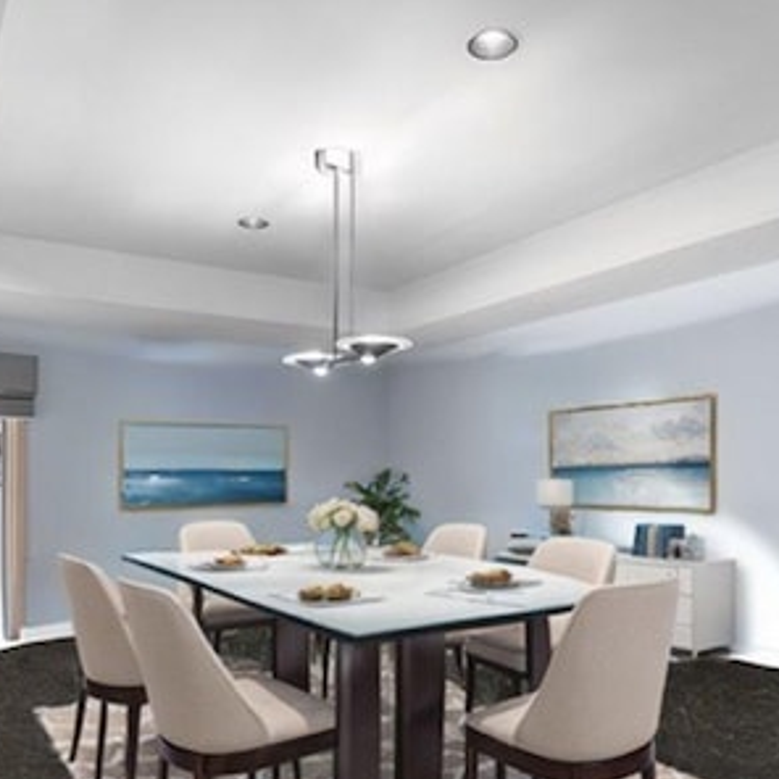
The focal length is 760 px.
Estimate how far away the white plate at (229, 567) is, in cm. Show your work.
Edge pixels: (188, 565), (267, 565)
Physical span ≈ 33.0 cm
Span in the image = 267 - 188 = 79 px
Distance from the camera = focal length * physical span / span in the image = 760 * 33.0 / 79 = 317.5 cm
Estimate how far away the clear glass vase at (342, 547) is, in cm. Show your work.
Edge pixels: (315, 546), (369, 546)
Physical span ≈ 22.8 cm
Span in the image = 369 - 315 = 54 px
Distance from the camera = focal length * physical span / span in the image = 760 * 22.8 / 54 = 320.9 cm
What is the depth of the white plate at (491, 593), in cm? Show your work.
Edge pixels: (450, 590), (540, 587)
Physical span ≈ 31.0 cm
Span in the image = sqrt((540 - 450)^2 + (590 - 587)^2) = 90 px
Distance from the camera = focal length * physical span / span in the image = 760 * 31.0 / 90 = 261.8 cm
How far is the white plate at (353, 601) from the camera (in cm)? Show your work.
Edge pixels: (287, 600), (385, 597)
Physical span ≈ 29.8 cm
Span in the image = sqrt((385 - 287)^2 + (600 - 597)^2) = 98 px
Distance from the camera = focal length * physical span / span in the image = 760 * 29.8 / 98 = 231.1 cm
